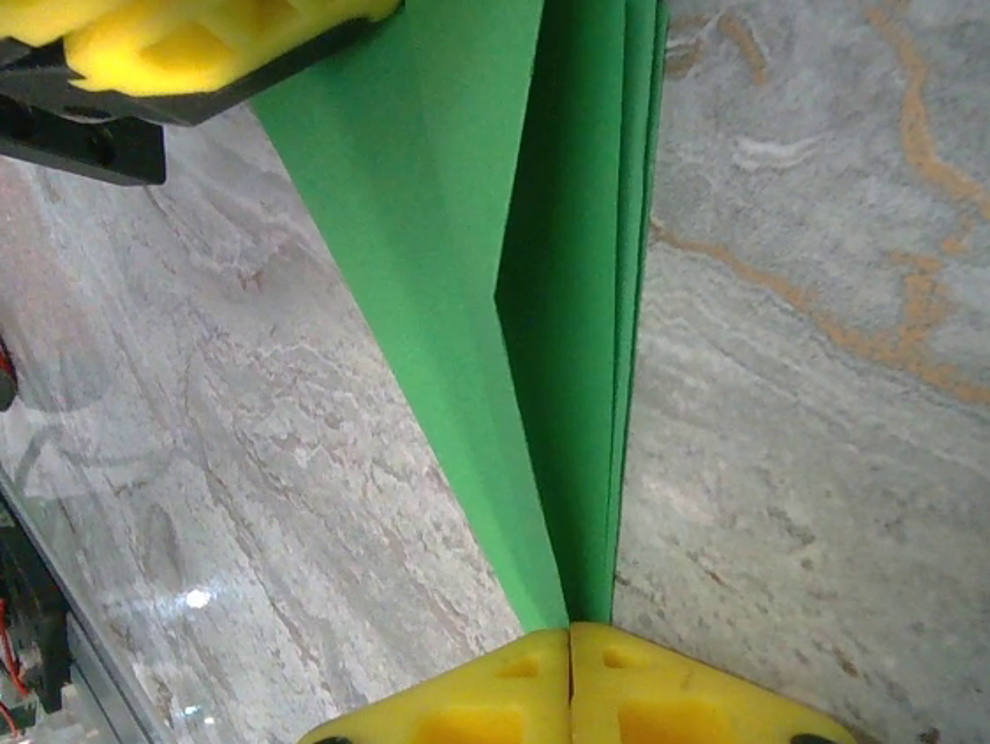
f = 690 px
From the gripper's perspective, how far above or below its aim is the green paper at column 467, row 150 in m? It's 0.063 meters up.
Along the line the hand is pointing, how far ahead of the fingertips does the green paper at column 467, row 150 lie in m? 0.032 meters or so.
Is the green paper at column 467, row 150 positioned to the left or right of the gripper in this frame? Should be left.
